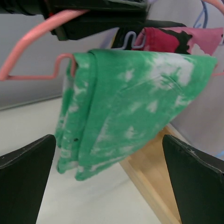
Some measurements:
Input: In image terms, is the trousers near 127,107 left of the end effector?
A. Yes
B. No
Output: B. No
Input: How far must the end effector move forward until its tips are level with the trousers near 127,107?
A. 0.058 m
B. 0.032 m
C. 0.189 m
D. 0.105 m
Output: D. 0.105 m
